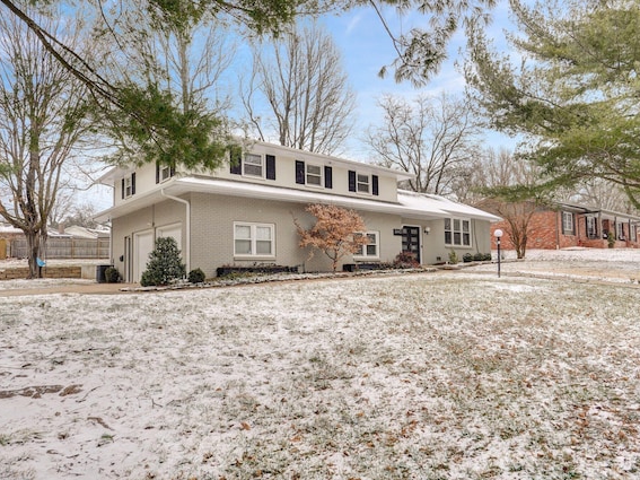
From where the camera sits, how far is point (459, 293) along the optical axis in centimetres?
854

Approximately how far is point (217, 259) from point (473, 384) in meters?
9.29

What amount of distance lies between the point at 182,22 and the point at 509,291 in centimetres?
785

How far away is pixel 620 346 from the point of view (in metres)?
5.57

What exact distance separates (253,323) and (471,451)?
3736mm

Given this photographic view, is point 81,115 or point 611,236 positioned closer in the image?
point 81,115

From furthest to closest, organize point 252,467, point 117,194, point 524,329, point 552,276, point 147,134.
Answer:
point 117,194 → point 552,276 → point 524,329 → point 147,134 → point 252,467

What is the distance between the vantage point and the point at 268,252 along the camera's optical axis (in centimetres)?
1340

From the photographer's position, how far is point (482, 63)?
47.2 feet

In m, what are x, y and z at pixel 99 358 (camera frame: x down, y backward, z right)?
(1.27, -4.55, -2.35)

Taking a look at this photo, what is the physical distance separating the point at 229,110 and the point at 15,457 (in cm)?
525

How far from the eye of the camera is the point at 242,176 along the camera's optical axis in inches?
539

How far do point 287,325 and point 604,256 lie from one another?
65.3 ft

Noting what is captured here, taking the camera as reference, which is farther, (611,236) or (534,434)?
(611,236)

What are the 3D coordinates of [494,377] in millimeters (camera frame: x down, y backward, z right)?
(1495, -4455, 1902)

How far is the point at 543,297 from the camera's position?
8.44 metres

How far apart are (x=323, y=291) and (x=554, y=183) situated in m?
11.6

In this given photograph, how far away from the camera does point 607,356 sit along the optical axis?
5.19m

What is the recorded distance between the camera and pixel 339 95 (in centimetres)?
2368

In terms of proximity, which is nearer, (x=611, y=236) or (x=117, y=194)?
(x=117, y=194)

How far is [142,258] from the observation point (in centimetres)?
1503

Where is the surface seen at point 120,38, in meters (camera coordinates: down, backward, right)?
(-2.55, -5.39, -2.53)

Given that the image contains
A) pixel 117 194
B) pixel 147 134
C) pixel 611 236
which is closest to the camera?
pixel 147 134
